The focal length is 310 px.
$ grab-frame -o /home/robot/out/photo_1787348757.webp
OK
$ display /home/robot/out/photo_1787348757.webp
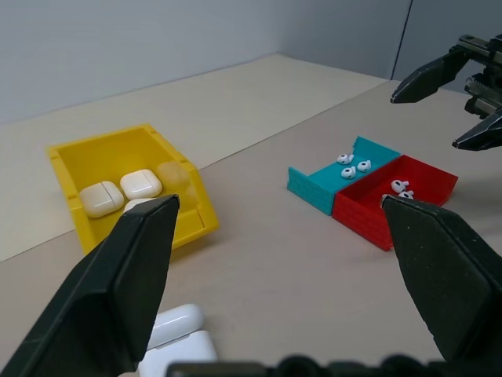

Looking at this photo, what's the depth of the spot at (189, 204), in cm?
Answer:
30.1
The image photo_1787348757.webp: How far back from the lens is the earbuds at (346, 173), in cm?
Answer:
38.2
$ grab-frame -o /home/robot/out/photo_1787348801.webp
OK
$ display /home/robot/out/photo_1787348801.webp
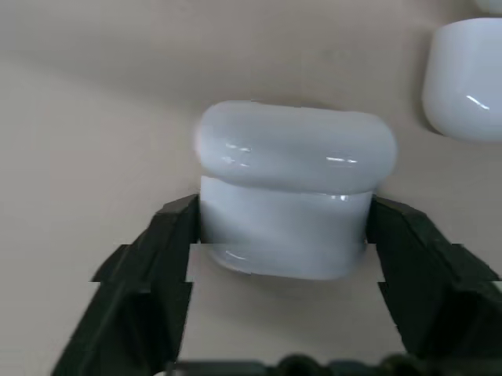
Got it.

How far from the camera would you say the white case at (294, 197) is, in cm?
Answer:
8.5
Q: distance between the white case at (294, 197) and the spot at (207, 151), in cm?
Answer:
2.6
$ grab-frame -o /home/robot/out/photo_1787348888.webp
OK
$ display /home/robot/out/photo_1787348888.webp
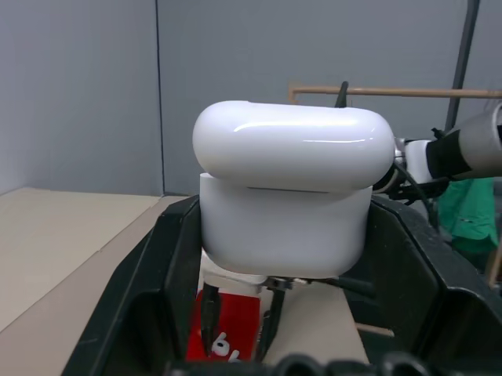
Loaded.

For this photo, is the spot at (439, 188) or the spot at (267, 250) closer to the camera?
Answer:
spot at (267, 250)
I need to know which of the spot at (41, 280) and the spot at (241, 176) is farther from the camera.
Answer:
spot at (41, 280)
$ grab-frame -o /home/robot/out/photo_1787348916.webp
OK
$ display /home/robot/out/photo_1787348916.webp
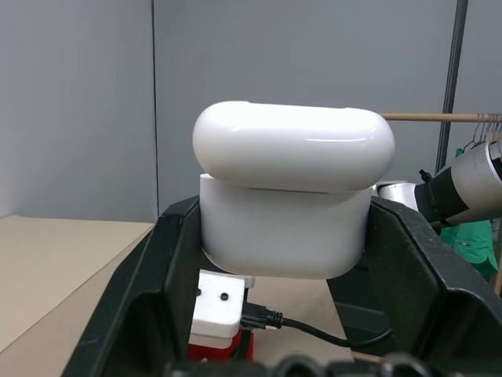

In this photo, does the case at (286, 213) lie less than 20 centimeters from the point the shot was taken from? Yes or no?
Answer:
yes
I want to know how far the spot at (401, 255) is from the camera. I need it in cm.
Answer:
7.0
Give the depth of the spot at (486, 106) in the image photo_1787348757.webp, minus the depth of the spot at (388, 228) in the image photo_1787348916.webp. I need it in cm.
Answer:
17.3
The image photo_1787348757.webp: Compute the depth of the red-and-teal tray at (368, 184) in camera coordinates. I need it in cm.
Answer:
35.7
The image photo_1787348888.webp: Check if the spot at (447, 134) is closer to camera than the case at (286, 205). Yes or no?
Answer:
no
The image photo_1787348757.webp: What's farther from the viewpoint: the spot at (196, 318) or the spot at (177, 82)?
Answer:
spot at (177, 82)
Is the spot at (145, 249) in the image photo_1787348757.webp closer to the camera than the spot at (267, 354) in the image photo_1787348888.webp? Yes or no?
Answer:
yes
